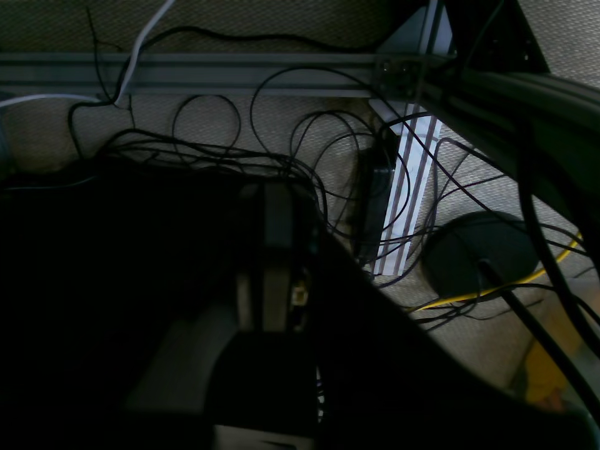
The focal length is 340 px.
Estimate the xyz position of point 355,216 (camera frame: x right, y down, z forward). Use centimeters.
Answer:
(11.1, -1.7, 69.9)

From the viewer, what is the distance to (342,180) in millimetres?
674

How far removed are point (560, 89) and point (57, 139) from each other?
2.597ft

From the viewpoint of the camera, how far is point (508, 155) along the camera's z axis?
27.0 cm

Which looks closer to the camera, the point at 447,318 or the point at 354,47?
the point at 354,47

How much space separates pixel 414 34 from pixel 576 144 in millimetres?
347

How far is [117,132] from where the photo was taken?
2.101 feet

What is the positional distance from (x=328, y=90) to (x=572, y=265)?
2.116 ft

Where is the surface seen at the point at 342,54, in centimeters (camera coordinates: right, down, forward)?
(6.3, -25.8, 52.3)

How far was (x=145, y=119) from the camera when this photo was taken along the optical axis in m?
0.629

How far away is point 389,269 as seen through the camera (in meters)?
0.740

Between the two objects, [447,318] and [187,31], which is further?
[447,318]

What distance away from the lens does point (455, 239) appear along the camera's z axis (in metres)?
0.704

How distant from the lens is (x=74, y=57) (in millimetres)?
529

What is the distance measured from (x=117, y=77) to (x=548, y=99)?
0.571 meters

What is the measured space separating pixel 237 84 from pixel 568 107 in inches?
17.11

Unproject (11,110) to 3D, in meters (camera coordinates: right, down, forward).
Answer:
(-0.575, -0.230, 0.626)

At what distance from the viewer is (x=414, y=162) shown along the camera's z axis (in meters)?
0.608

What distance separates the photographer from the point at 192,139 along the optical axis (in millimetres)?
647

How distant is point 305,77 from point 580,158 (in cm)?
40.1

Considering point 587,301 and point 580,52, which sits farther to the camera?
point 587,301
